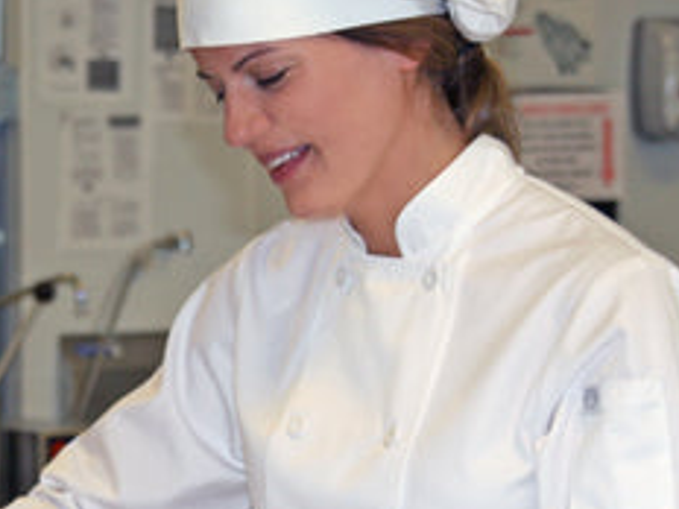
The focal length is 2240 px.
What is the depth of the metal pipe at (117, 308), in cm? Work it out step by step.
Edge pixels: (184, 230), (70, 417)
True size: about 42.6 cm
Size in the image = sqrt((184 - 70)^2 + (417 - 230)^2) = 219 px
Depth = focal length * true size / size in the image = 2240 * 42.6 / 219 = 435.7 cm
